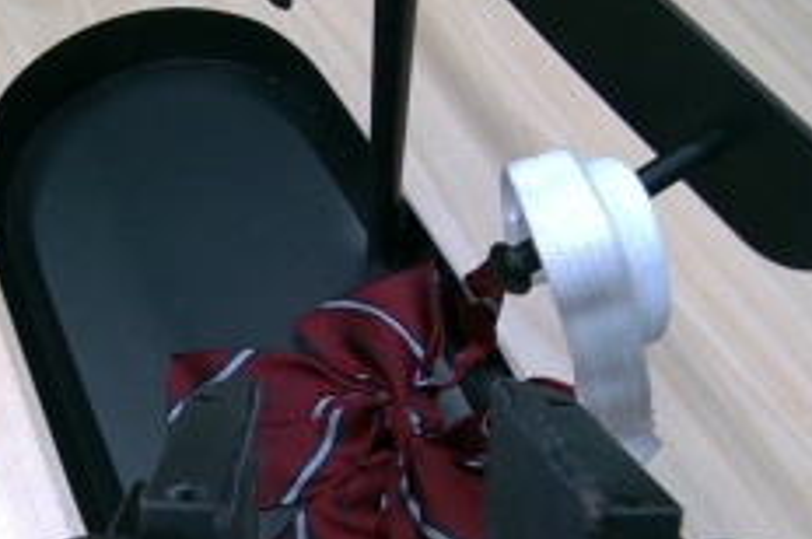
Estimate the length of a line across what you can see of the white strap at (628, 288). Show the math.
Actual span ~ 1.6 cm
Edges: (562, 320), (667, 271)
Span in pixels = sqrt((667 - 562)**2 + (320 - 271)**2) = 116 px
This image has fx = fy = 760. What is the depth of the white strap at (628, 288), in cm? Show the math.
Depth = focal length * actual span / span in pixels = 760 * 1.6 / 116 = 10.5 cm
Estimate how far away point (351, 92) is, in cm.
35.7
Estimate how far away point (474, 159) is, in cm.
34.1
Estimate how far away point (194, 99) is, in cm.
35.6
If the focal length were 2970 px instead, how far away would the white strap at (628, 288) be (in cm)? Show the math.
Depth = focal length * actual span / span in pixels = 2970 * 1.6 / 116 = 41.0 cm
